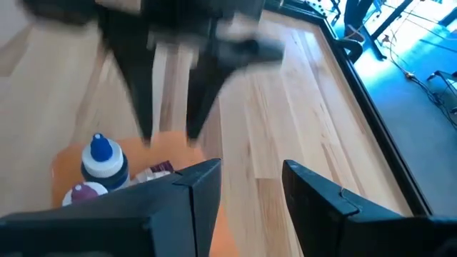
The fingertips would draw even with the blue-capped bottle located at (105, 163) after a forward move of 5.6 cm.
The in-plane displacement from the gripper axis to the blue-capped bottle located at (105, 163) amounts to 10.6 cm to the left and 3.0 cm down.
